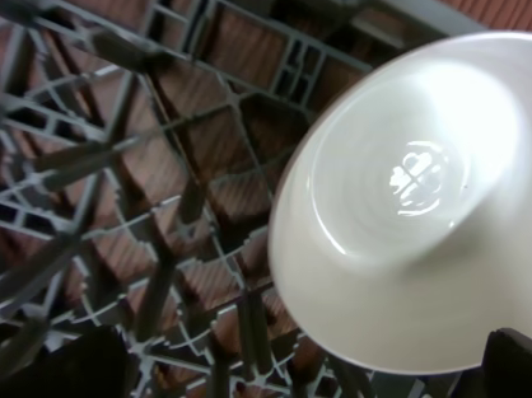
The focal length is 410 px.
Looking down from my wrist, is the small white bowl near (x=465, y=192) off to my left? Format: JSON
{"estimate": false}
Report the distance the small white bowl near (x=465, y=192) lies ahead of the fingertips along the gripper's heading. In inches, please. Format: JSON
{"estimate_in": 3.5}
